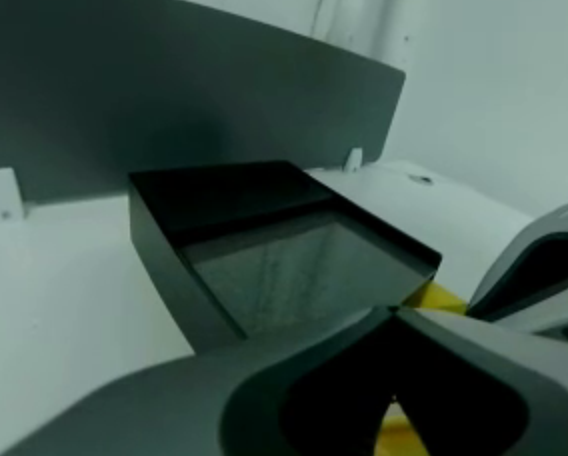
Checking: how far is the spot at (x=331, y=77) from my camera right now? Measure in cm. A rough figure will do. 49 cm.
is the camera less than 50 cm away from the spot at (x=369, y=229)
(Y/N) Y.
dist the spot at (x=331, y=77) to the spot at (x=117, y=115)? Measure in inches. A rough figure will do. 13 in.
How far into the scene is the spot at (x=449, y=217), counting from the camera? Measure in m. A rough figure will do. 0.55 m.
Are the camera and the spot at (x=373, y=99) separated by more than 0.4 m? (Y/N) Y.
